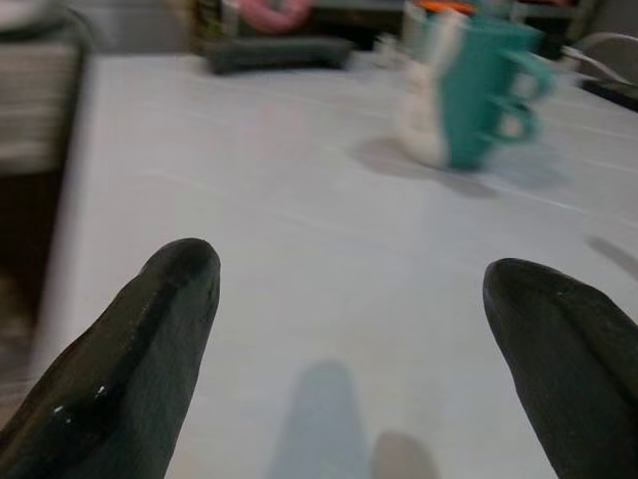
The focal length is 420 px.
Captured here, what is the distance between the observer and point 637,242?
0.786 feet

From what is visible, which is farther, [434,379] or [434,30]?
[434,30]

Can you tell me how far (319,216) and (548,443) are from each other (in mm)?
178

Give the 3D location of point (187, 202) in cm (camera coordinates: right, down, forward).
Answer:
(-7.8, -2.2, 24.5)

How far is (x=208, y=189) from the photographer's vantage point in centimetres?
25.9

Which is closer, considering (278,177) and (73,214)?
(73,214)

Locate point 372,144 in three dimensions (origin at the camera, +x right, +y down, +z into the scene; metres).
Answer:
(0.045, -0.079, 0.342)

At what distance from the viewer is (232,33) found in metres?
0.598

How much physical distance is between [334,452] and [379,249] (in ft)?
0.369

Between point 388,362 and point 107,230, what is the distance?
15.8 centimetres

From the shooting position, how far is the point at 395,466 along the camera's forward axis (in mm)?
122

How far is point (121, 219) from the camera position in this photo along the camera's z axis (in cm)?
22.5

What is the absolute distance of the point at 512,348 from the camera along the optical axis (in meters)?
0.088

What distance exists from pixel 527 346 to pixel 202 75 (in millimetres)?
515

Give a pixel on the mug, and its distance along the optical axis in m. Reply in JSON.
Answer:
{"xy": [474, 93], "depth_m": 0.257}

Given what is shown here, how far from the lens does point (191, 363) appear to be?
0.081 meters

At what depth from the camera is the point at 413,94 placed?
0.289 m

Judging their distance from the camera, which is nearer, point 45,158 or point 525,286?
point 525,286
